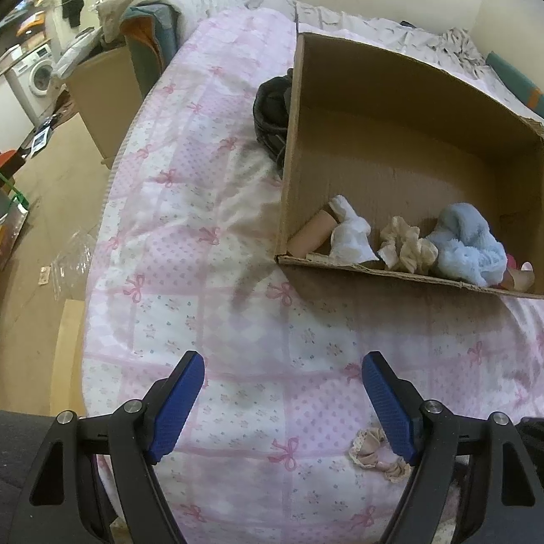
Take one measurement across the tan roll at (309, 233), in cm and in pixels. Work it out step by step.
Actual size ≈ 2.2 cm
Opposite edges: (303, 227), (320, 245)
Size in pixels = √((320 − 303)² + (245 − 227)²) = 25 px
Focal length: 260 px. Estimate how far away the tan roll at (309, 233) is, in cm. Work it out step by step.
Distance = focal length × actual size / size in pixels = 260 × 2.2 / 25 = 22.9 cm
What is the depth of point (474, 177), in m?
0.232
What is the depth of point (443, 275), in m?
0.188
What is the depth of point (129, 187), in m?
0.257
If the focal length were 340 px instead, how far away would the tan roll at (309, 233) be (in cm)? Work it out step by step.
Distance = focal length × actual size / size in pixels = 340 × 2.2 / 25 = 29.9 cm
